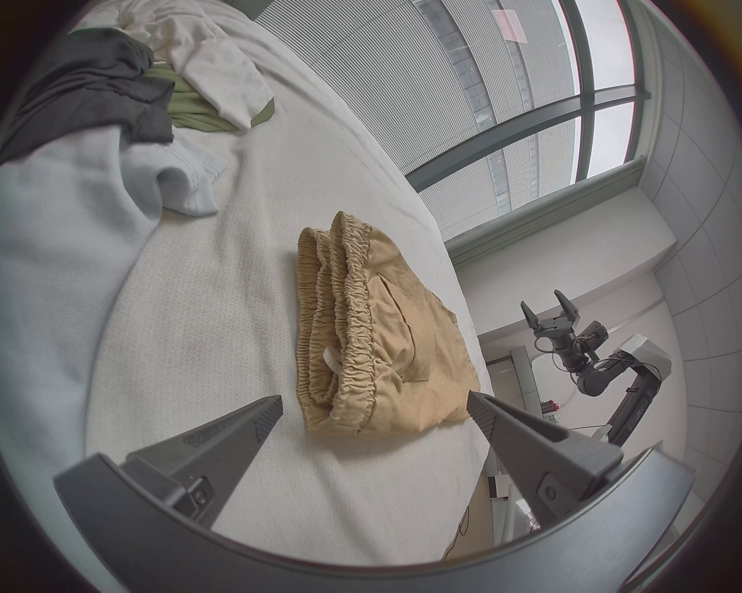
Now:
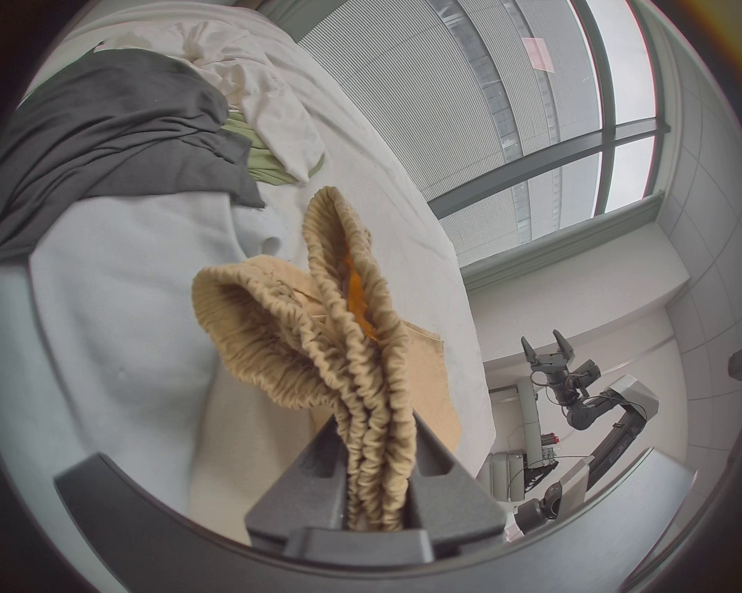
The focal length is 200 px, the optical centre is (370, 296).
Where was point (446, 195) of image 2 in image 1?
[420, 168]
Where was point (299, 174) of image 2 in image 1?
[236, 118]
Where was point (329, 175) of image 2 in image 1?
[281, 128]
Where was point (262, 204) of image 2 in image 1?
[170, 137]
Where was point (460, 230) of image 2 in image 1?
[438, 204]
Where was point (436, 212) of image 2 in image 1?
[413, 185]
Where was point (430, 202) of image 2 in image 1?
[406, 175]
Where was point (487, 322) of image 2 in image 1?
[474, 296]
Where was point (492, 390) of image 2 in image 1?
[488, 363]
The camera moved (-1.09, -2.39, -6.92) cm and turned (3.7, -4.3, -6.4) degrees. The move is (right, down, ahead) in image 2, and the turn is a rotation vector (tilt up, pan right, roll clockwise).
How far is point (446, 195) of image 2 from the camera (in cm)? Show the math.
In image 1: (420, 168)
Lens distortion: too large to triangulate
Estimated depth ≈ 132.9 cm
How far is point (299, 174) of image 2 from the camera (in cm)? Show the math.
In image 1: (236, 118)
Lens distortion: too large to triangulate
Estimated depth ≈ 22.1 cm
